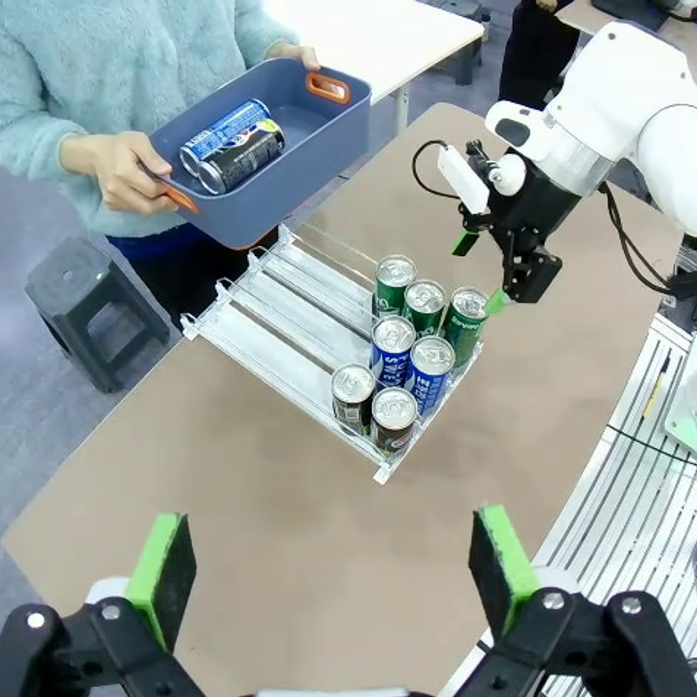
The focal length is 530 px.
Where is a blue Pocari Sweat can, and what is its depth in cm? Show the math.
Pixel: (434, 355)
Edge pixels: (409, 373), (447, 378)
Size in pixels = sqrt((447 - 409)^2 + (378 - 373)^2) = 38 px
True size ≈ 4.4 cm
Distance = focal length * true size / size in pixels = 530 * 4.4 / 38 = 61.4 cm
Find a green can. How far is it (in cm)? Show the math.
Pixel: (466, 318)
Edge pixels: (445, 323), (481, 333)
Size in pixels = sqrt((481 - 445)^2 + (333 - 323)^2) = 37 px
True size ≈ 4.6 cm
Distance = focal length * true size / size in pixels = 530 * 4.6 / 37 = 65.9 cm
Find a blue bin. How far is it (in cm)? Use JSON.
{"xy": [293, 91], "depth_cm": 75.7}
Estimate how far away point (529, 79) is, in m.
1.930
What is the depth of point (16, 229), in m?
2.183
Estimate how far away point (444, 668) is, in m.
0.561
